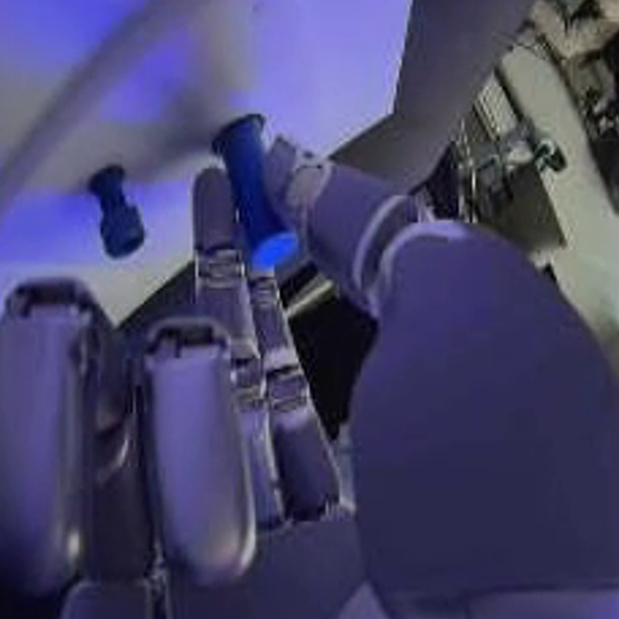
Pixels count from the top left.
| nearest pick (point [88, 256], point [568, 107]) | point [88, 256] |
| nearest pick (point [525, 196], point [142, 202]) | point [142, 202] |
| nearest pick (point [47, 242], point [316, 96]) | point [47, 242] |
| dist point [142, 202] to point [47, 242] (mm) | 38 |
